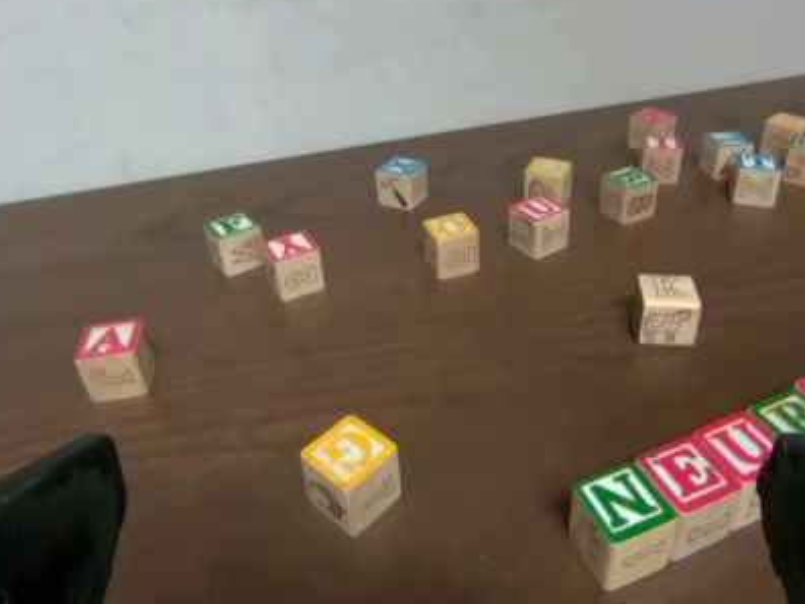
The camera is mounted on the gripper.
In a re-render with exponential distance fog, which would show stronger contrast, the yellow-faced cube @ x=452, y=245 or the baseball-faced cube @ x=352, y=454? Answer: the baseball-faced cube
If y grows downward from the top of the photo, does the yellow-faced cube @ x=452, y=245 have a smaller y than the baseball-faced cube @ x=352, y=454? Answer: yes
